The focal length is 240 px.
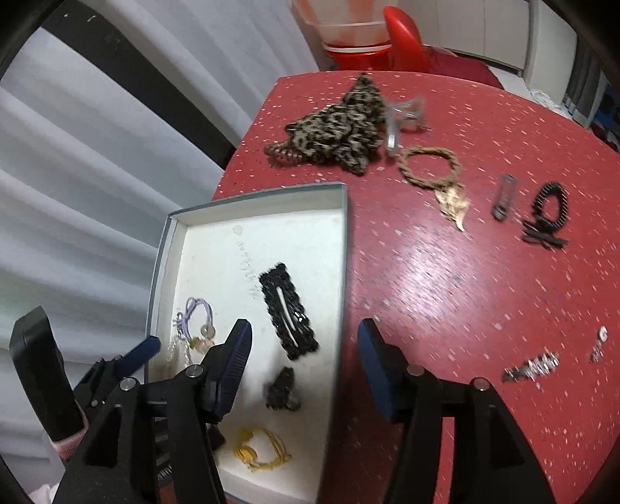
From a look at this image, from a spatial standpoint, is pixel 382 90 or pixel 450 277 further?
pixel 382 90

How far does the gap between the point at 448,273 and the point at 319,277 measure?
0.110m

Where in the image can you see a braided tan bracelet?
[430,170]

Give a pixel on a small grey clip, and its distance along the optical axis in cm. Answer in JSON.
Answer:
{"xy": [503, 195], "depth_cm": 15.4}

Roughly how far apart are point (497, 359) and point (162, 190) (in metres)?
0.526

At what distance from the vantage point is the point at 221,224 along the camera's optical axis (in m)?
0.260

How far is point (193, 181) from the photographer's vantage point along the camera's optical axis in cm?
41.9

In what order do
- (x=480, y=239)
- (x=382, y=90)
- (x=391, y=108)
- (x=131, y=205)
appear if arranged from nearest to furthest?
(x=480, y=239), (x=391, y=108), (x=382, y=90), (x=131, y=205)

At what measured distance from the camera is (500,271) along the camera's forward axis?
0.148m

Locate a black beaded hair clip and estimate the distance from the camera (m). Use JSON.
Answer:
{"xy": [288, 314], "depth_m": 0.196}

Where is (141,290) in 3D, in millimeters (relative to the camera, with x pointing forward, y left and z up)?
(369, 302, -51)

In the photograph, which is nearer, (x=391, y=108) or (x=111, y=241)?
(x=391, y=108)

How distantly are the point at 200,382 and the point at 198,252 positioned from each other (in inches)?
8.56

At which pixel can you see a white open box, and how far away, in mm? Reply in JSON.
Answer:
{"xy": [248, 205], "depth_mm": 227}

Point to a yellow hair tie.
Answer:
[259, 454]

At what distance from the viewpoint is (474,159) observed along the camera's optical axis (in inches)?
7.01

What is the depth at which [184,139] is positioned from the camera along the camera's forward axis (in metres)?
0.359

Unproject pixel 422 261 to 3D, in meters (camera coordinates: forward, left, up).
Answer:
(0.177, -0.097, 0.001)

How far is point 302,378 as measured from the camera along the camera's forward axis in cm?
18.3

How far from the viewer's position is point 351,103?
20.7cm

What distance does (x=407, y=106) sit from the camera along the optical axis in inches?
7.60

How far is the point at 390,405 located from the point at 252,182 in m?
0.262

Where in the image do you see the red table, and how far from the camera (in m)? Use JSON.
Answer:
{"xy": [465, 279], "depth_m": 0.160}
